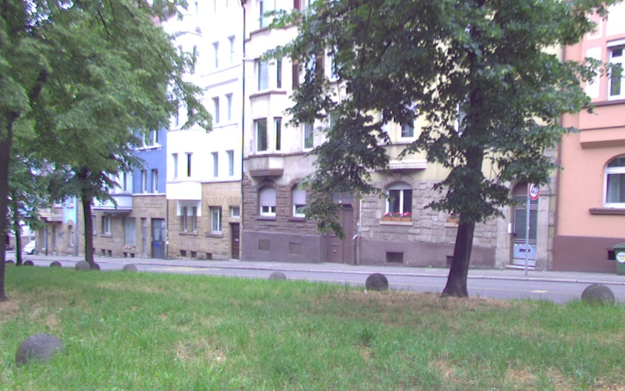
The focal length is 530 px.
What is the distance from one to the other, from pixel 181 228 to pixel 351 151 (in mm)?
26321

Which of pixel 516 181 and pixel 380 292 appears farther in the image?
pixel 516 181

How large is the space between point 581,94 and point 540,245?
10573 mm

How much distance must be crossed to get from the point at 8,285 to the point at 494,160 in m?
8.21

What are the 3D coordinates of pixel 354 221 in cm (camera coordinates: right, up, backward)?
(188, -111, -2340)

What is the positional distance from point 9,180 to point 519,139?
86.1 ft

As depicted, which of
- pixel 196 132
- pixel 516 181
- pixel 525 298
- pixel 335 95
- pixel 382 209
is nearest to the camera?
pixel 525 298

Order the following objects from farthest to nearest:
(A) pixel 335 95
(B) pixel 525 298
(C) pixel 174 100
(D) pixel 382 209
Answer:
(D) pixel 382 209
(C) pixel 174 100
(A) pixel 335 95
(B) pixel 525 298

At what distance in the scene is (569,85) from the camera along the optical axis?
778cm

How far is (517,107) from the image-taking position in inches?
259

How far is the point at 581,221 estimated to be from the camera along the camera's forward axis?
16357 mm

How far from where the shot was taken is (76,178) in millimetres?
19831

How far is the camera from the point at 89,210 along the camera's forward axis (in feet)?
145

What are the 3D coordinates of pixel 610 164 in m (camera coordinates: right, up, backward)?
(9.39, 0.96, -16.03)

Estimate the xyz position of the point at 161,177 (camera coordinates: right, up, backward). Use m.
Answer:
(-9.32, 1.00, -33.83)

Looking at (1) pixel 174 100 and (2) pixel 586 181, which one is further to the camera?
(2) pixel 586 181

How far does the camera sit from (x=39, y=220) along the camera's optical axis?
52.5m

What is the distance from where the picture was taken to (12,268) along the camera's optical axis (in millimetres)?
12556

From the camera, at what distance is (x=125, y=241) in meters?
39.4

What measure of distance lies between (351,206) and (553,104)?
55.7ft

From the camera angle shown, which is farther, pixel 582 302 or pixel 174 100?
pixel 174 100

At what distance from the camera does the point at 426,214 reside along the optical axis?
2066 cm

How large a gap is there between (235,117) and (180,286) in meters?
23.0
